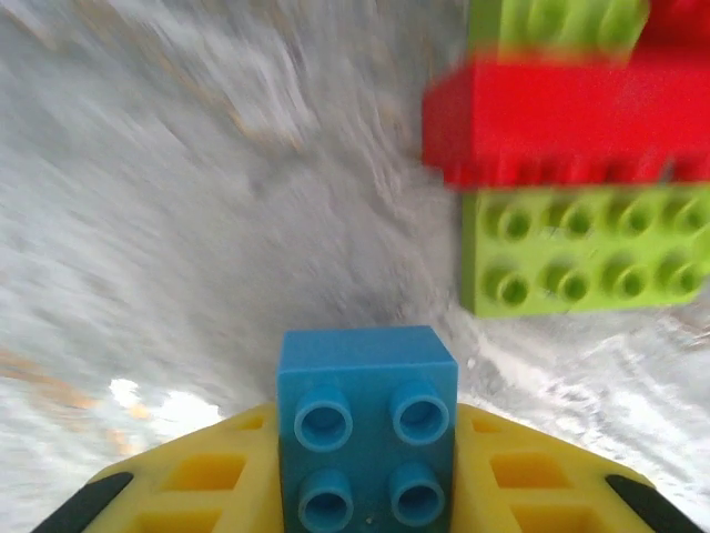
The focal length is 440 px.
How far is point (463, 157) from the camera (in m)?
0.085
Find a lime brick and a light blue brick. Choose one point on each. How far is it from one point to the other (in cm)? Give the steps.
Lime brick: pixel (511, 27), depth ≈ 8.9 cm
Light blue brick: pixel (366, 396), depth ≈ 7.3 cm
Gap in the image plane ≈ 7.8 cm
Depth gap = 8.9 − 7.3 = 1.6 cm
Straight-line distance = √(gap in the image plane² + depth gap²) = √(7.8² + 1.6²) = 8.0 cm
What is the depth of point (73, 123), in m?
0.097
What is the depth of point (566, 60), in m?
0.080
